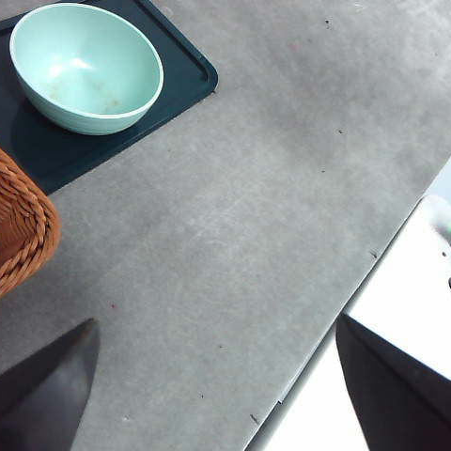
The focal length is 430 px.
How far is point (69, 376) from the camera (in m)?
0.102
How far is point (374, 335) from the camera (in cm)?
10.7
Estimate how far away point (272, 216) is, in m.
0.429
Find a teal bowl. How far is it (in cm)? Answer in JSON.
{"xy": [90, 72], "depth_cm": 40.9}
